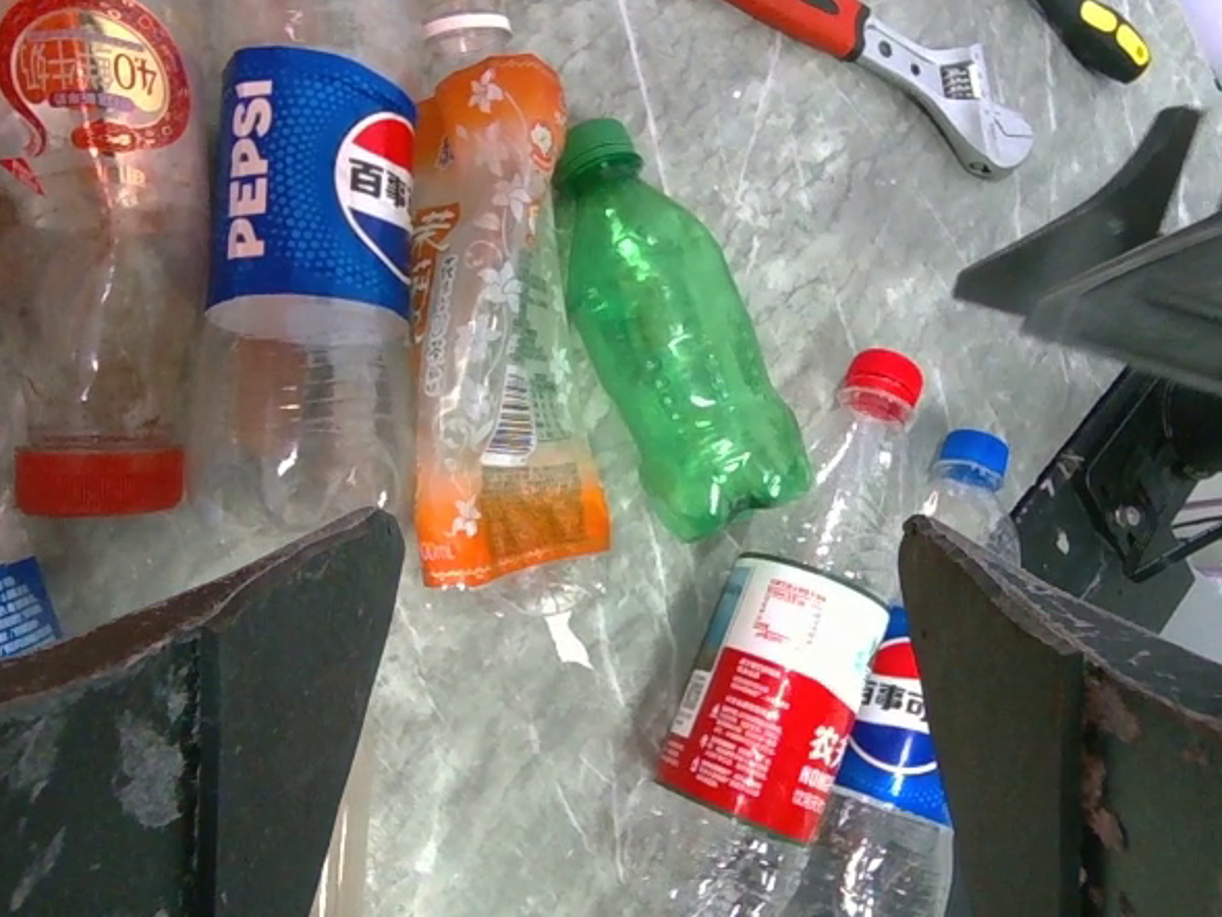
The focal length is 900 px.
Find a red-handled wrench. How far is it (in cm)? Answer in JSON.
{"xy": [945, 77], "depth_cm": 46.1}
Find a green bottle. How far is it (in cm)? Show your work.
Position in the image: (650, 295)
Endpoints: (576, 127), (744, 509)
Span in pixels = √((744 - 576)² + (509 - 127)²) = 417 px
True span ≈ 15.4 cm
Depth = focal length × true span / span in pixels = 900 × 15.4 / 417 = 33.2 cm
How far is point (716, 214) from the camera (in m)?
0.393
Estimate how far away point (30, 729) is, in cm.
6.6
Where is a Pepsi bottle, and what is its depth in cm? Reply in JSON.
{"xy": [876, 874], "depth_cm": 34.8}
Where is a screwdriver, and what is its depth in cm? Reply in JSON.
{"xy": [1090, 25], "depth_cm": 51.6}
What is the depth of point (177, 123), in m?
0.241
